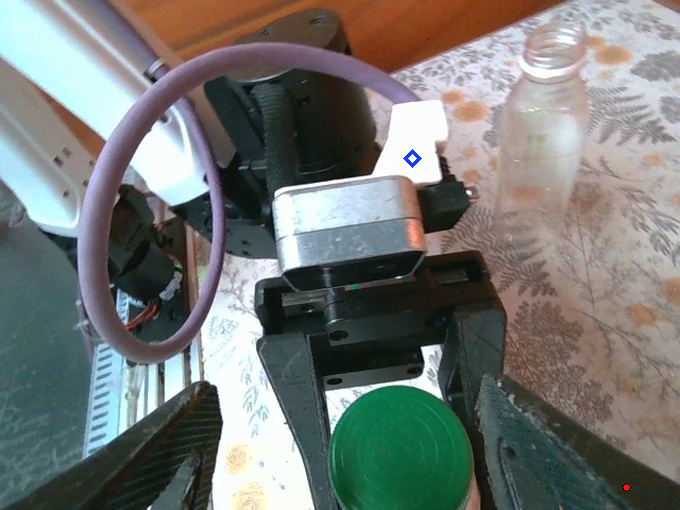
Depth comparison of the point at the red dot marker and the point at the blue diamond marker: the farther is the point at the blue diamond marker.
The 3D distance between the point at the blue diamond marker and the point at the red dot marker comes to 9.7 centimetres.
